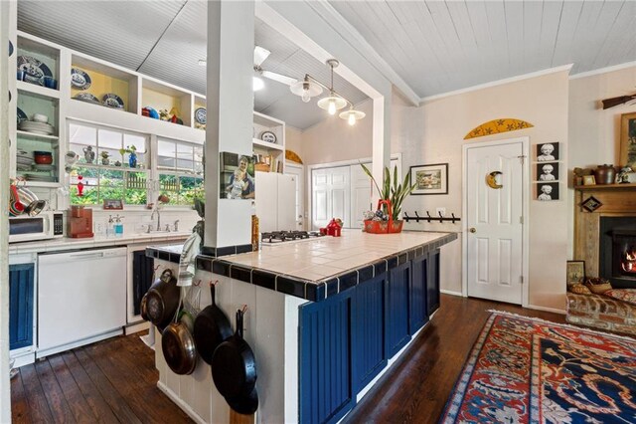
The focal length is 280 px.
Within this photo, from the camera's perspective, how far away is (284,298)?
1097 millimetres

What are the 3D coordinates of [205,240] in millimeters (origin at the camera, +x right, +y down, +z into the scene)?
(-612, 154, 1520)

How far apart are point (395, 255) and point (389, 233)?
1.25m

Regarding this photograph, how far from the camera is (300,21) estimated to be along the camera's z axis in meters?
2.16

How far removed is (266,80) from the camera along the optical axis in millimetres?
3725

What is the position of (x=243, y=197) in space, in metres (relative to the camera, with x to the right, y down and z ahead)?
(-0.42, -0.08, 1.58)

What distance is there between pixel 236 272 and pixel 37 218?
226cm

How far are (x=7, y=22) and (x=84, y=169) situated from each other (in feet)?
9.81

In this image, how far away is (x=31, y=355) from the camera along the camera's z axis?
2.16 metres

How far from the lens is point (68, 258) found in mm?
2309

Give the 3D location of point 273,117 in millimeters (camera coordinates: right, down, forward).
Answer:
(-738, -1566, 4672)

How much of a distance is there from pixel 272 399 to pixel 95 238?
7.91 feet

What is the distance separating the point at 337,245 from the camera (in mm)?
1889

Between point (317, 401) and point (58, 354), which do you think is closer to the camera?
point (317, 401)

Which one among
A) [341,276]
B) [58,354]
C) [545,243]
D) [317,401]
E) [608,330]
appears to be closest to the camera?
[341,276]

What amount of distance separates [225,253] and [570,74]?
173 inches

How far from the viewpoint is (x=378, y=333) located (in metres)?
1.79

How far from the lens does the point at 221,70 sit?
1461 millimetres

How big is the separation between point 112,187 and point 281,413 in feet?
10.1

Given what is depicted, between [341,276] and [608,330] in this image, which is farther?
[608,330]

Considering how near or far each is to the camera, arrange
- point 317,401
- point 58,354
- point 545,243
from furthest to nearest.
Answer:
point 545,243 > point 58,354 > point 317,401

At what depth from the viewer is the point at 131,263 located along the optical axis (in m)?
2.65
